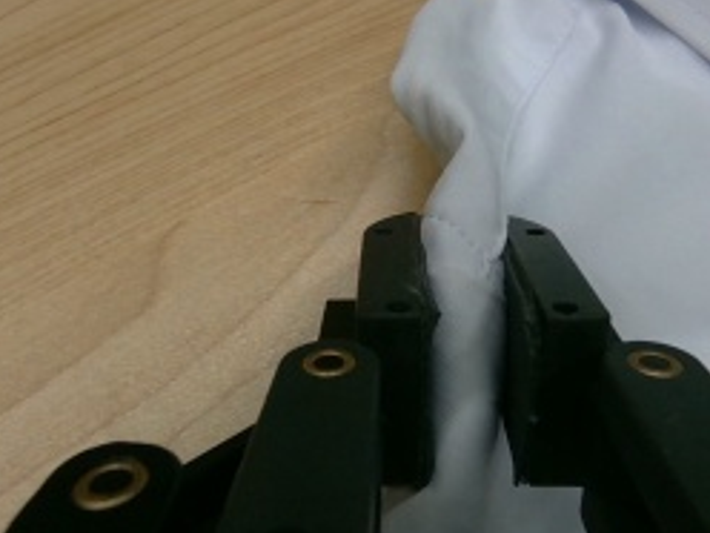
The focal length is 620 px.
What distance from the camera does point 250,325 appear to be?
0.367 ft

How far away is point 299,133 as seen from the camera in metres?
0.13

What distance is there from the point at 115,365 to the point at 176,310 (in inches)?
0.53

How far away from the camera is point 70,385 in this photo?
10.8 cm

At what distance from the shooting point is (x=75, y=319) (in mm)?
114

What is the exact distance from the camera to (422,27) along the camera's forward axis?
131 mm

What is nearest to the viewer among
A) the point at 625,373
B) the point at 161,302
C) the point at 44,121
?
the point at 625,373

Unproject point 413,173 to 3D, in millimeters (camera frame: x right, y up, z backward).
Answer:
(12, 18, -122)

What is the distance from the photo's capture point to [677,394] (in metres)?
0.07

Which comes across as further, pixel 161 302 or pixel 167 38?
pixel 167 38

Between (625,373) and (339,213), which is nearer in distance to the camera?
(625,373)

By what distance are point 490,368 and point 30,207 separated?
0.313ft

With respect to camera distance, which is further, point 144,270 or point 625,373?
point 144,270

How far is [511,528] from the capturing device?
3.21 inches

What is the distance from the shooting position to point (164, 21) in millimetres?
153

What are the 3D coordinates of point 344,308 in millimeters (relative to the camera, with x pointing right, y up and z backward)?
(-1, -6, -91)

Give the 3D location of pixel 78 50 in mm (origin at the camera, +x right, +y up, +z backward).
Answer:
(-64, 50, -149)

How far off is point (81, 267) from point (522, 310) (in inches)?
3.25

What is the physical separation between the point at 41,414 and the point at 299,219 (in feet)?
0.18

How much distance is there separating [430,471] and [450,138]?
0.06m

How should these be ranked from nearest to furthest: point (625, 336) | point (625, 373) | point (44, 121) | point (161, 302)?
point (625, 373), point (625, 336), point (161, 302), point (44, 121)

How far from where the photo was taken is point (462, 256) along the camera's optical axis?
0.09m

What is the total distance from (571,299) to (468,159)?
34mm
